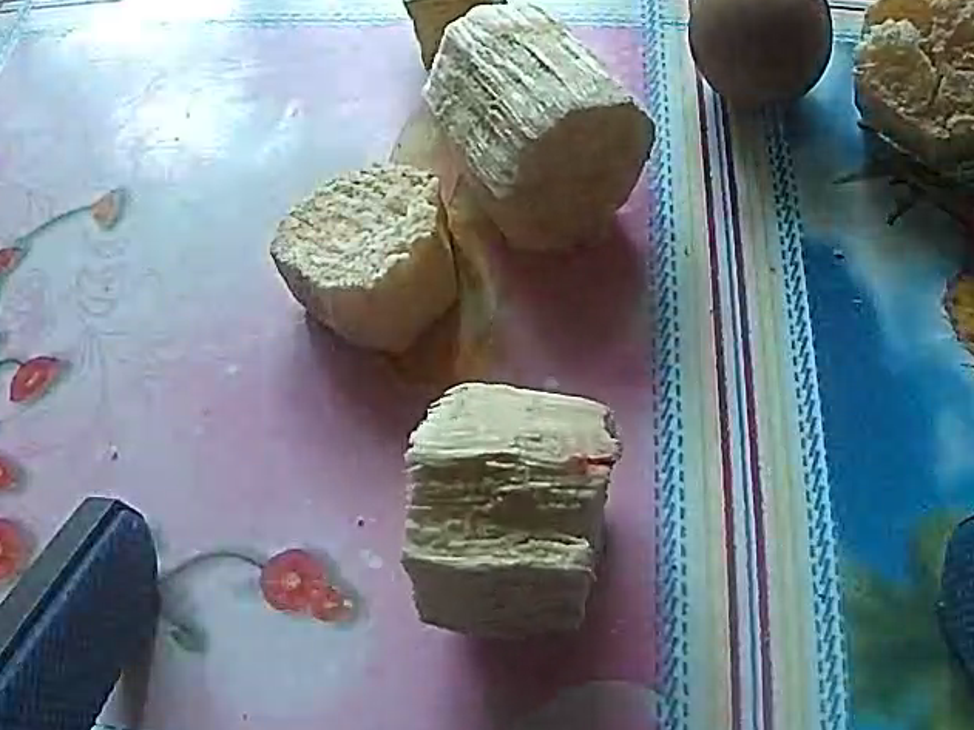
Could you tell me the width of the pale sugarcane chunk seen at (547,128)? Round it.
2 centimetres
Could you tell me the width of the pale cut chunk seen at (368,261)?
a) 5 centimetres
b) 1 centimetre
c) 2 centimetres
c) 2 centimetres
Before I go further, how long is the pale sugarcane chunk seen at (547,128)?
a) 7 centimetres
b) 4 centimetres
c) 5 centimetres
b) 4 centimetres
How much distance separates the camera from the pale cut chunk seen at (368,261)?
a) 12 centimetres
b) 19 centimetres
a) 12 centimetres
